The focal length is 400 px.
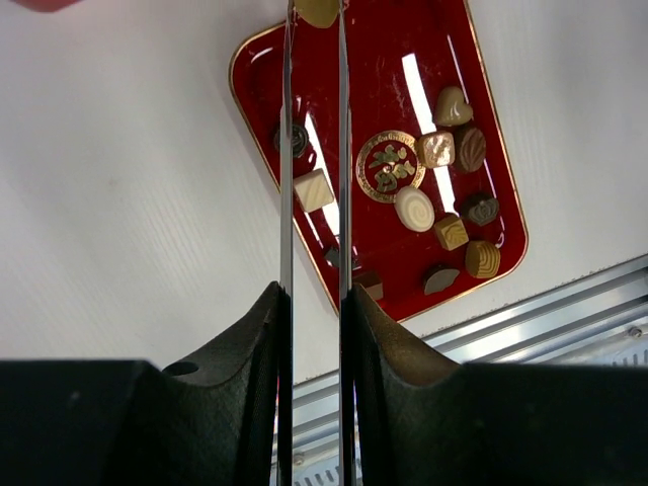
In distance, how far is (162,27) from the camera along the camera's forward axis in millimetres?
260

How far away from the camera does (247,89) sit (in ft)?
0.88

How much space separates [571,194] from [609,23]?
5.09 inches

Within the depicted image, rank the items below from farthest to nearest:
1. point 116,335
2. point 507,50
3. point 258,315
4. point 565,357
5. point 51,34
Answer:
point 565,357 > point 116,335 > point 507,50 > point 51,34 > point 258,315

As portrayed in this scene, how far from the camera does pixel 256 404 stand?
0.07 meters

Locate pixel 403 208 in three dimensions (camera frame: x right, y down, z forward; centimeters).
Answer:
(6.0, -2.9, 30.7)

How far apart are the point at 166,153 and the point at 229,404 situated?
267 millimetres

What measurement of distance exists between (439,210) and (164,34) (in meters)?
0.24

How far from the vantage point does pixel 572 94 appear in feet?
1.01

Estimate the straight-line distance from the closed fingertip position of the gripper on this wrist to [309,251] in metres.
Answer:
0.15

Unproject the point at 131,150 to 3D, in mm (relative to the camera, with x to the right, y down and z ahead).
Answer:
(-138, -68, 281)

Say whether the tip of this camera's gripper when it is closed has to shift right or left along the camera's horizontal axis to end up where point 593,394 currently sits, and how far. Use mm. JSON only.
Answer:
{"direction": "right", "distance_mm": 26}

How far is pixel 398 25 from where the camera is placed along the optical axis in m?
0.28

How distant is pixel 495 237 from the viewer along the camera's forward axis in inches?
13.10

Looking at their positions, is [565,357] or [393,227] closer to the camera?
[393,227]

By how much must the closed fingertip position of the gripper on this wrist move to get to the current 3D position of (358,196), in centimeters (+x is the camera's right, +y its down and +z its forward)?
(3.0, -5.6, 16.1)

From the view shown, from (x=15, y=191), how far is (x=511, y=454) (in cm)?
34.6

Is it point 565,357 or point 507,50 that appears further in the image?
point 565,357

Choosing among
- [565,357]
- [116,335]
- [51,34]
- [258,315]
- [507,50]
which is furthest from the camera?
[565,357]

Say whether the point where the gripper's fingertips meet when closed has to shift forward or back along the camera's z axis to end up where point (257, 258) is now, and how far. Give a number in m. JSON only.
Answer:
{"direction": "forward", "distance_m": 0.169}

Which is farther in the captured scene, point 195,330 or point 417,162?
point 195,330

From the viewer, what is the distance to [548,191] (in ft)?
1.08

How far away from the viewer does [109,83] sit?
10.47 inches

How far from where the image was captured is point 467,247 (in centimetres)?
33.2

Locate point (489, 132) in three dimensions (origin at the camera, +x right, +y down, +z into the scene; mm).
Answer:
(123, -84, 294)

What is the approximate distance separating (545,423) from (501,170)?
0.31 metres

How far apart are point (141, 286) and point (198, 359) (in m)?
0.26
